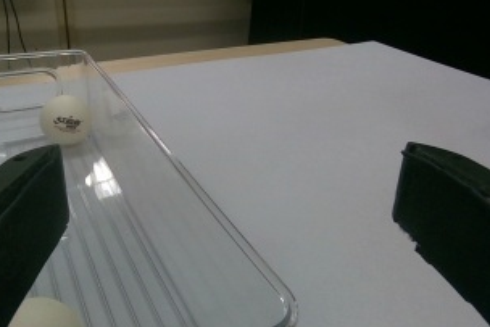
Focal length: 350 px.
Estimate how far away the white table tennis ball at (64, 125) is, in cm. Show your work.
Real size ≈ 3.8 cm
Opposite edges: (64, 95), (64, 144)
Size in pixels = 144 - 95 = 49 px
Distance = focal length · real size / size in pixels = 350 · 3.8 / 49 = 27.1 cm
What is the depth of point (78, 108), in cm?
27.8
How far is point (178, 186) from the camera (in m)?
0.163
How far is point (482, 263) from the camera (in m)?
0.064
